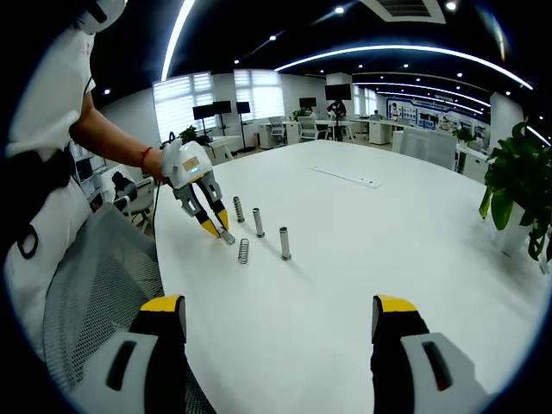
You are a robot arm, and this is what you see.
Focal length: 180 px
(1) Pick the farther one: the surface at x=130, y=211 or the surface at x=231, y=131.
Solution: The surface at x=231, y=131.
(2) Let me know whether the surface at x=358, y=173 is farther from the camera than 0.8 m.
Solution: No.
(3) the depth at the surface at x=248, y=120?
Solution: 4.8 m.
